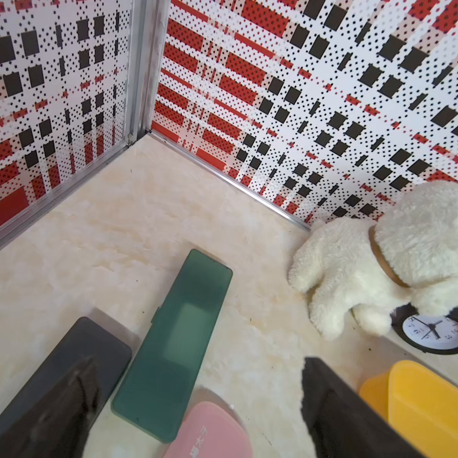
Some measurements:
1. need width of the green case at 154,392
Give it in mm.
68
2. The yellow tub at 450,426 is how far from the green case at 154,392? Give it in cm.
38.9
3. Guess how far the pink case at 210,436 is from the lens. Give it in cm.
25.8
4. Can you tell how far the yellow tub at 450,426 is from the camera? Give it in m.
0.334
